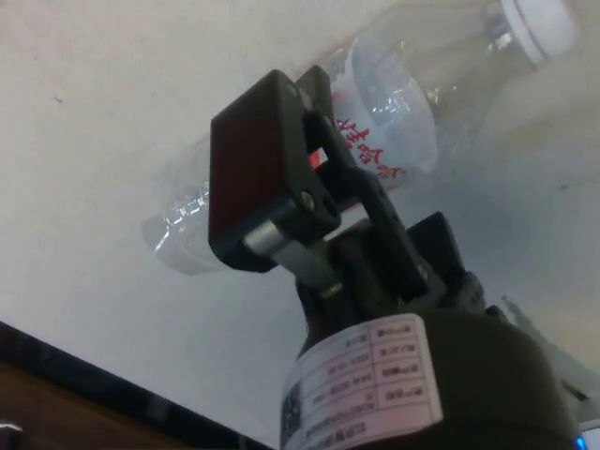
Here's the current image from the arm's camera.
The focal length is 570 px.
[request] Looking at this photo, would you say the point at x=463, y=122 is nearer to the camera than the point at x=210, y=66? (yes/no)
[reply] yes
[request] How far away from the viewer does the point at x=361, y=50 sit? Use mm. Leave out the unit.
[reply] 230
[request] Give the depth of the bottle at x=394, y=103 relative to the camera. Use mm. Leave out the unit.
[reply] 219
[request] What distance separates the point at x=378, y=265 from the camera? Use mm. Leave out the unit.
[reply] 163
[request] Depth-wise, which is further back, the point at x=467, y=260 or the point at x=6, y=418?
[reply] point at x=6, y=418
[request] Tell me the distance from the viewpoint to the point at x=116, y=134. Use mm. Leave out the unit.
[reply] 329
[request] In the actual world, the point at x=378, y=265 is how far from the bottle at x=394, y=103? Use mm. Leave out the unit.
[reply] 82
